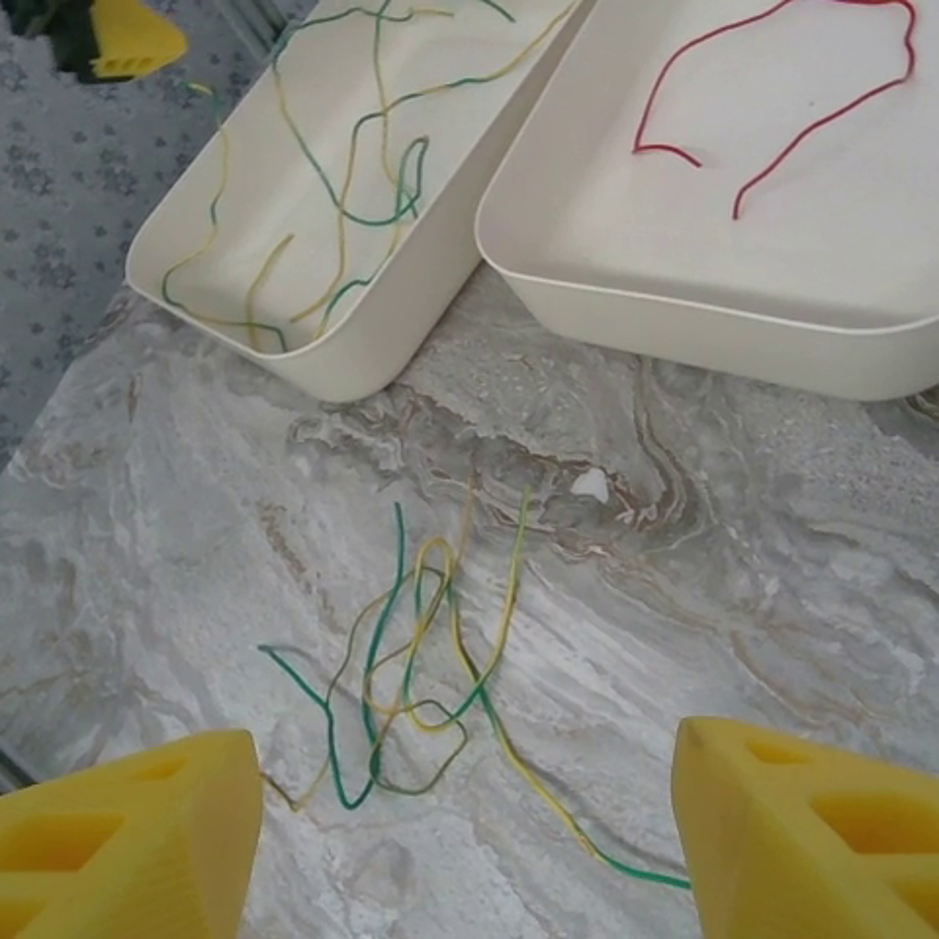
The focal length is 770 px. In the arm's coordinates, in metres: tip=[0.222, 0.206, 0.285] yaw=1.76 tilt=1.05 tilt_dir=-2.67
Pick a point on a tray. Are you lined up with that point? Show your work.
Tray: pixel (855, 282)
Going straight down, the gripper lands at: (764, 870)
Error right in the picture ≈ 0.104 m
Error up in the picture ≈ 0.259 m
Picture right, in the arm's axes = (cos(yaw), sin(yaw)) = (cos(1.76), sin(1.76)) = (-0.188, 0.982)
Picture up, in the arm's axes = (-sin(yaw), cos(yaw)) = (-0.982, -0.188)
Move = error right × picture right + error up × picture up = 0.104 × (-0.188, 0.982) + 0.259 × (-0.982, -0.188) = (-0.274, 0.053) m
Target = tip + move = (0.222, 0.206) + (-0.274, 0.053) = (-0.052, 0.259) m
Distance to move = √((-0.274)² + 0.053²) = 0.279 m
Lined up (within 0.02 m)? 0.279 ≥ 0.02, so no
